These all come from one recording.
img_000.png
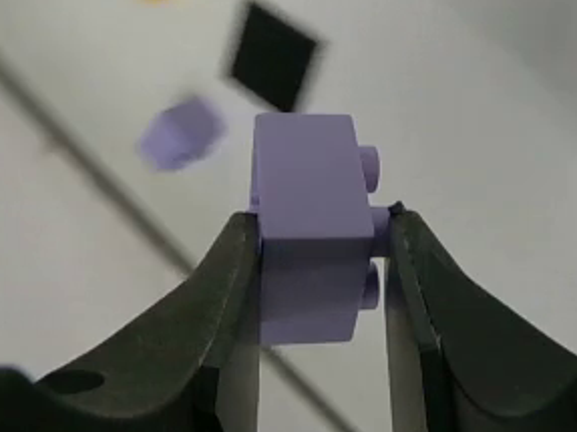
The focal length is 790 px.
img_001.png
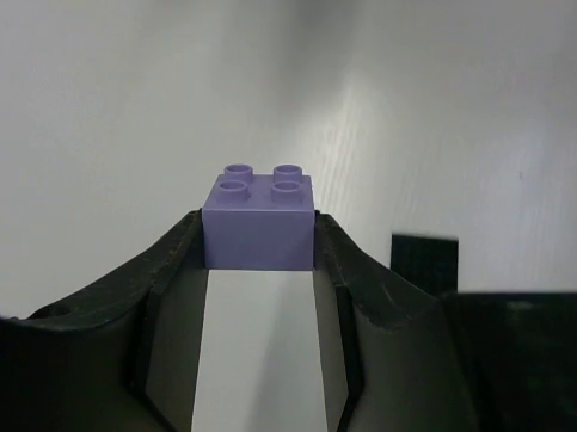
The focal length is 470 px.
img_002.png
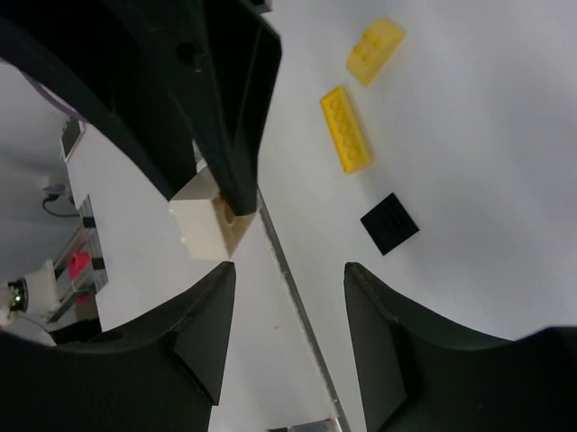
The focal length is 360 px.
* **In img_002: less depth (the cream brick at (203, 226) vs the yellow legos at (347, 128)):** The cream brick.
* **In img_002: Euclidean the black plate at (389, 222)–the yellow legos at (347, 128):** 4 in.
